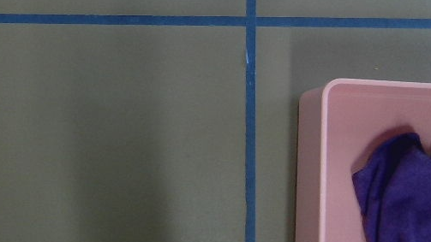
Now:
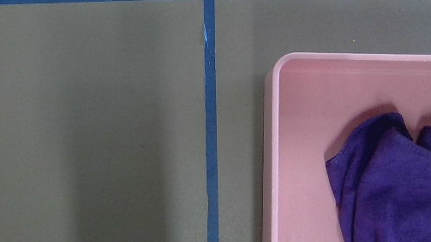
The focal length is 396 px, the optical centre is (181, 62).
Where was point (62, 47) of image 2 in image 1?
[118, 65]
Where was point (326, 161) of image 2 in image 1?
[353, 174]
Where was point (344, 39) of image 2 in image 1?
[369, 67]
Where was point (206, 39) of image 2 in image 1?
[248, 62]
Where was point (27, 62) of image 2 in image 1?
[85, 78]
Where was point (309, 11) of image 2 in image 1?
[339, 41]
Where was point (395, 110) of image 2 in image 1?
[413, 131]
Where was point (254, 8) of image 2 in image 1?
[291, 37]
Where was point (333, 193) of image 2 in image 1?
[359, 202]
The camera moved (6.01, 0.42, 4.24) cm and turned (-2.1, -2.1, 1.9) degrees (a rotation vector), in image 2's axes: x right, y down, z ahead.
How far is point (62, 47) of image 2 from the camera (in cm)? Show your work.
Same point in image 1: (118, 65)
Lens distortion: small
Corrected for the turn = (118, 65) rotated by (2.1, 2.1, -1.9) degrees = (133, 52)
Disparity in x = 133 − 62 = 71 px
Pixels from centre = 133 − 181 = -48 px
Depth = (focal length × move right − pixels from centre × move ahead) / disparity = (396 × 6.01 − (-48) × 4.24) / 71 = (2379.96 − (-203.52)) / 71 = 2583.48 / 71 = 36.4 cm
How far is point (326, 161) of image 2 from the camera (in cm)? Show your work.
Same point in image 1: (353, 174)
Lens distortion: small
Corrected for the turn = (353, 174) rotated by (2.1, 2.1, -1.9) degrees = (372, 154)
Disparity in x = 372 − 326 = 46 px
Pixels from centre = 372 − 181 = 191 px
Depth = (focal length × move right − pixels from centre × move ahead) / disparity = (396 × 6.01 − 191 × 4.24) / 46 = (2379.96 − 809.84) / 46 = 1570.12 / 46 = 34.1 cm
